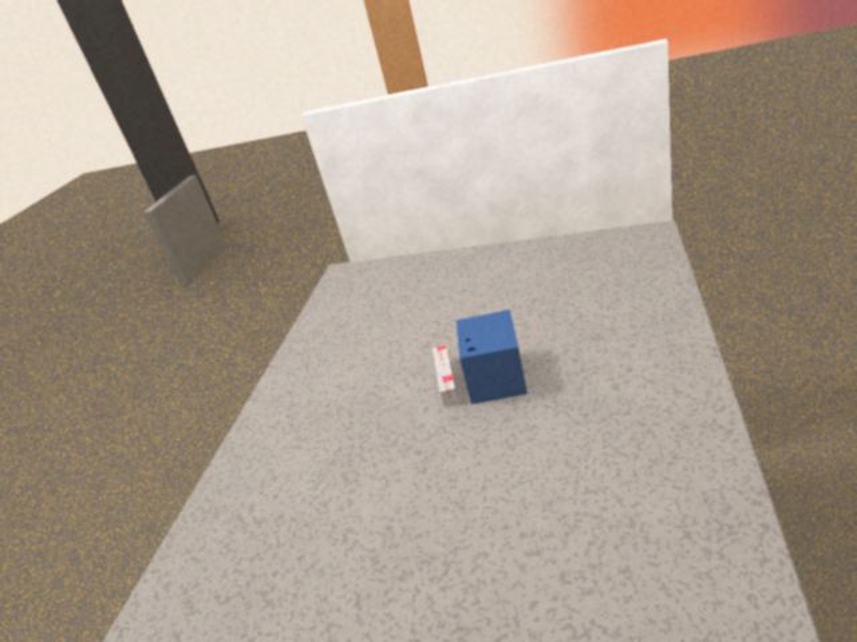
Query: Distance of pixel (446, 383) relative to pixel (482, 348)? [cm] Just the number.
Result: 7.1
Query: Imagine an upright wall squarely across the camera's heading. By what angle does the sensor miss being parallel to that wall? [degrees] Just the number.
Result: 32
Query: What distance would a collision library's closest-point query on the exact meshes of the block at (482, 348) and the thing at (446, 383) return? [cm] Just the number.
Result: 1.4
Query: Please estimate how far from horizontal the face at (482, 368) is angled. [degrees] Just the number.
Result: 90
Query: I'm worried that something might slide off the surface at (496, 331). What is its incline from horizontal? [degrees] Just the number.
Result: 0
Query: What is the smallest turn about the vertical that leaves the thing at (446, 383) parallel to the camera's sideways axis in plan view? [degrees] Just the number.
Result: 85
